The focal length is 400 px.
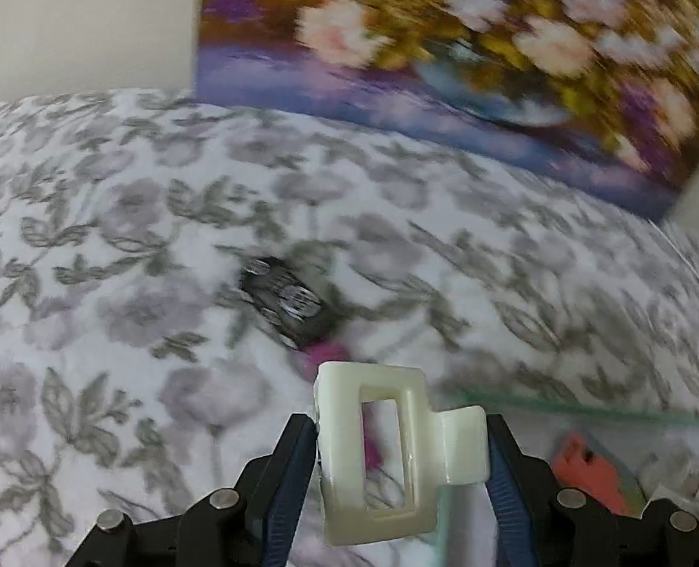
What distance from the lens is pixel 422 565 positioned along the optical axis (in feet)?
0.585

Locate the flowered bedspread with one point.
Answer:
(71, 279)

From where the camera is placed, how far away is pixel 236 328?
0.811ft

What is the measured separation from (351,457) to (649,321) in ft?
1.171

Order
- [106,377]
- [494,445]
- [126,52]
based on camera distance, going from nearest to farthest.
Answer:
[494,445] < [106,377] < [126,52]

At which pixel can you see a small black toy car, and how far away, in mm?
(286, 302), 232 mm

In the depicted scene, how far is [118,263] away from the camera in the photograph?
0.860 feet

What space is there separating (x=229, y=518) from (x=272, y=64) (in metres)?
0.396

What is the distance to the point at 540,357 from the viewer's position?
0.868ft

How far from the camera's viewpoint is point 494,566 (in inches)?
6.91

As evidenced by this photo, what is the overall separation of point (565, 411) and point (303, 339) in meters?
0.174

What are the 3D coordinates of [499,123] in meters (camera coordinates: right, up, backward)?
(0.149, 0.169, -0.363)

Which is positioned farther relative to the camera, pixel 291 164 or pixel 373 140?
pixel 373 140

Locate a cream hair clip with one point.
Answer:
(387, 452)

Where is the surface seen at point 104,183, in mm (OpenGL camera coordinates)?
(-226, 95, -305)

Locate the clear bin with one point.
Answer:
[588,410]

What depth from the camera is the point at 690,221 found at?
46.8 centimetres

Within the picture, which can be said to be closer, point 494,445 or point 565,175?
point 494,445

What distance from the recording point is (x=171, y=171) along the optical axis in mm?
320

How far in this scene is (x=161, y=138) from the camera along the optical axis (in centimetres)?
34.5

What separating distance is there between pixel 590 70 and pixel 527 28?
0.077 metres
